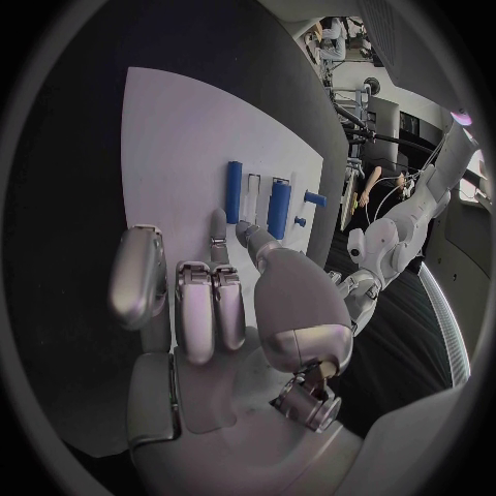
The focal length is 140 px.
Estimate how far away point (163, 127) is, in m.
0.08
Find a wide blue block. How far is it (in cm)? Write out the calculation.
Pixel: (280, 207)
Edges: (268, 207), (288, 210)
Span in the image = √((288 - 268)² + (210 - 207)²) = 20 px
True span ≈ 2.5 cm
Distance = focal length × true span / span in the image = 140 × 2.5 / 20 = 17.5 cm
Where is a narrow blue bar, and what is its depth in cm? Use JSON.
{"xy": [234, 190], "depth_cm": 13.3}
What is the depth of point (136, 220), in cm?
8.8
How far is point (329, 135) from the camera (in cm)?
30.1
